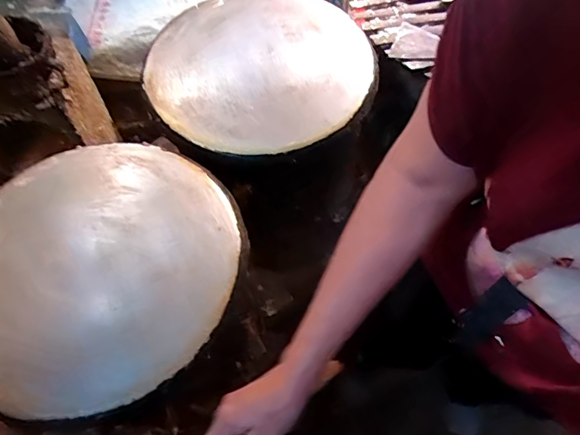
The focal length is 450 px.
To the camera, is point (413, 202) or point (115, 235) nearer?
point (413, 202)

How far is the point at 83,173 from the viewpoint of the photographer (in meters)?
0.698

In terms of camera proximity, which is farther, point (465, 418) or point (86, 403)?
point (465, 418)

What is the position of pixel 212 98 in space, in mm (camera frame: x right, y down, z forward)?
(-121, -190, 733)

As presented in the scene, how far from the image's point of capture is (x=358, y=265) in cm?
42.9

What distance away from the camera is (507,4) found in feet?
0.772

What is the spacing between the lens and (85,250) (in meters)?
0.619

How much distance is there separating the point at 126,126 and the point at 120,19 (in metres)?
0.264

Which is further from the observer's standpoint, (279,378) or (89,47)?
(89,47)

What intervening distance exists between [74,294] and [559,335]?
1.830 ft

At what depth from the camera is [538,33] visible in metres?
0.228

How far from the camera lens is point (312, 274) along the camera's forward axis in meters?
1.098

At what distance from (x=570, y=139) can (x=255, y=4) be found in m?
0.752

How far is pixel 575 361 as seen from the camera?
1.196ft

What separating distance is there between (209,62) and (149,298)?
0.413m

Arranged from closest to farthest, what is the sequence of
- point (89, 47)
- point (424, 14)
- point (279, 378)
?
point (279, 378) < point (424, 14) < point (89, 47)

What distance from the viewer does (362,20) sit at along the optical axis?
89.6 cm

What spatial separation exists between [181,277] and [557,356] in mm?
444

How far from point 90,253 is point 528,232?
0.535 m

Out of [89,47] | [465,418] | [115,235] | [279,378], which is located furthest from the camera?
[465,418]

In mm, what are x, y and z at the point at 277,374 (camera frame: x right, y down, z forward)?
(-11, 163, 465)

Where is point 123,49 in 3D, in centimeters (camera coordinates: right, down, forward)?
(-37.6, -38.3, 106.9)

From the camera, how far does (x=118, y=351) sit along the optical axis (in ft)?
1.846
